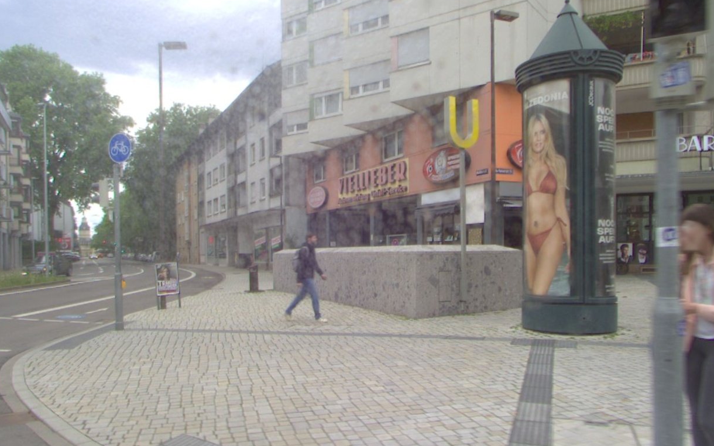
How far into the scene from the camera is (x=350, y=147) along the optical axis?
1226 inches

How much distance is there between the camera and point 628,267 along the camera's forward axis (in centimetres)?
2263

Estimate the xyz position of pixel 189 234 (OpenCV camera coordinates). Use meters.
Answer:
(-19.89, 1.36, 67.11)

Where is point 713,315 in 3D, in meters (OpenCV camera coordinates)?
(2.03, 0.51, 3.37)

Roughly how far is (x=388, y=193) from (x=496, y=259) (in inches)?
572

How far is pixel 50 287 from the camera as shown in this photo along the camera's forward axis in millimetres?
23423

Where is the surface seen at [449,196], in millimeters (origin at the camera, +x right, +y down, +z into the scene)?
(3635, -969, 23078)

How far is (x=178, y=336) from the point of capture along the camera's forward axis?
10.4m

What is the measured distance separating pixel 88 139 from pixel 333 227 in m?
52.0

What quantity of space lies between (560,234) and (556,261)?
0.44 metres

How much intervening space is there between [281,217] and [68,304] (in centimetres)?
2093

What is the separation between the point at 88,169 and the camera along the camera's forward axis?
2899 inches

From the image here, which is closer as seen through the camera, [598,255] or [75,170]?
[598,255]

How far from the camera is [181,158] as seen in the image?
71.0 metres

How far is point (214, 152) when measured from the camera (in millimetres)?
56769

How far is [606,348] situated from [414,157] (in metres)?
17.6

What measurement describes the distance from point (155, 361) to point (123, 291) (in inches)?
628

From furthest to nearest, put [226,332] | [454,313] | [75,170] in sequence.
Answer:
[75,170], [454,313], [226,332]

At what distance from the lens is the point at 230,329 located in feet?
36.3

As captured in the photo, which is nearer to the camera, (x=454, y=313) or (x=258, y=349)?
(x=258, y=349)

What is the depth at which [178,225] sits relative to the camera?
250ft

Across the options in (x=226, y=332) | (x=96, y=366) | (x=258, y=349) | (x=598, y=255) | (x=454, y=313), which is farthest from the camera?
(x=454, y=313)

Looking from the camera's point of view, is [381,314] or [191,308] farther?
[191,308]
